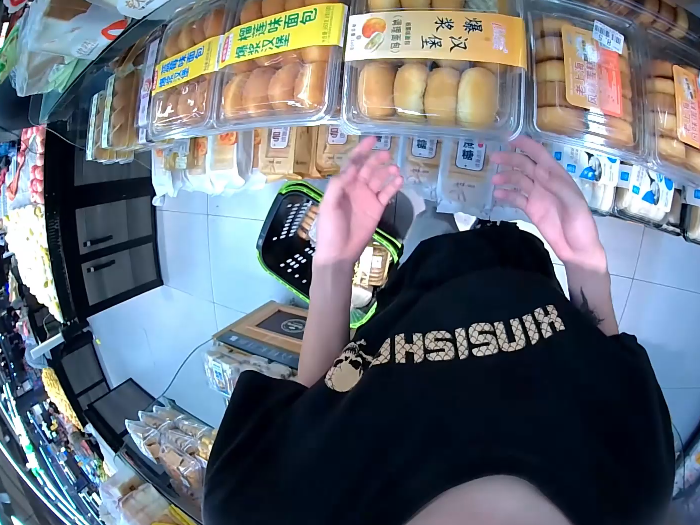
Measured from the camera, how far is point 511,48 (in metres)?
0.195

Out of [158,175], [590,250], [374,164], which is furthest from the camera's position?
[158,175]

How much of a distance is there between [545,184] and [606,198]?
449mm

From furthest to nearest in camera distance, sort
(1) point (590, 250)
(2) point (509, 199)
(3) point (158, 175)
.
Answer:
1. (3) point (158, 175)
2. (2) point (509, 199)
3. (1) point (590, 250)

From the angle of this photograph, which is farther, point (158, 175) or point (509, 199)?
point (158, 175)

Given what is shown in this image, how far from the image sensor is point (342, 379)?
0.922ft

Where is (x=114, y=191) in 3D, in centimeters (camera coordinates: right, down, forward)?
(-166.1, -49.3, 165.3)

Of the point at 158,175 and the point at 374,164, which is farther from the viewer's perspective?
the point at 158,175

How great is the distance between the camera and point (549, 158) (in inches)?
9.45

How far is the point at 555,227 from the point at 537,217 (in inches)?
0.91

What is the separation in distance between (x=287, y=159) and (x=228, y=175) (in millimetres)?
164

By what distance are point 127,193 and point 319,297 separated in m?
2.152

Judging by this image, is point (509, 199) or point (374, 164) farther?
point (374, 164)

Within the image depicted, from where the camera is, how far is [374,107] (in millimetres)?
271

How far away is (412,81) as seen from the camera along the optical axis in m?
0.244

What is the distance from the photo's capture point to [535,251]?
0.399m

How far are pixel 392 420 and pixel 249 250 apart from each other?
1.746 metres

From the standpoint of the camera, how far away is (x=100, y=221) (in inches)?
62.78

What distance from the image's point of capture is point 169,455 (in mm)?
749

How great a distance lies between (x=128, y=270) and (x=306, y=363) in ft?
7.751

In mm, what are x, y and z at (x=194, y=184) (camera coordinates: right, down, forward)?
(-520, -257, 913)

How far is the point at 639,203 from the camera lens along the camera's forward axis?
16.48 inches

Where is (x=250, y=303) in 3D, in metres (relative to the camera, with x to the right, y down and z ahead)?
(-0.670, 0.269, 1.992)
